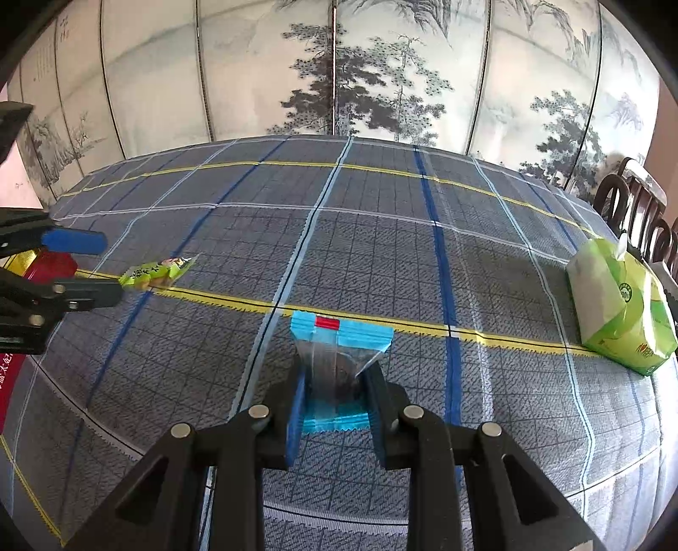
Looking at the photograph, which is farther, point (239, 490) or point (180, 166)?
point (180, 166)

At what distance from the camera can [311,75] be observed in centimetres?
60.0

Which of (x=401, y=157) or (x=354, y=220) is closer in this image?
(x=354, y=220)

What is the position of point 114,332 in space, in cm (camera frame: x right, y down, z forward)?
(-15.5, 2.8, 13.4)

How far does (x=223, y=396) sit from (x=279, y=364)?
0.04 metres

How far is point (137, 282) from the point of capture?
0.503 ft

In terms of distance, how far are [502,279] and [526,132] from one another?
93.3cm

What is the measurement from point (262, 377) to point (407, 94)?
0.89 metres

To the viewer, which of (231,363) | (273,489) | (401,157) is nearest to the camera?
(273,489)

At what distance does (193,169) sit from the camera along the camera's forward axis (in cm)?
30.7

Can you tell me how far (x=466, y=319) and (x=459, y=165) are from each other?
0.29 metres

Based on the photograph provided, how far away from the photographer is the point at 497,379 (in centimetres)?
12.1

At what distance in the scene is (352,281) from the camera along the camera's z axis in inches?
6.59

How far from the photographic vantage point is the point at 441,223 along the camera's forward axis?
0.21m

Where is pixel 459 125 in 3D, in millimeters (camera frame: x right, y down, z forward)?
(440, -585, 692)

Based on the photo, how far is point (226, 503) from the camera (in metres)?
0.04

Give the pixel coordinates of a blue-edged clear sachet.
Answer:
(339, 339)

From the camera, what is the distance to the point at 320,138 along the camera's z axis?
0.37 meters
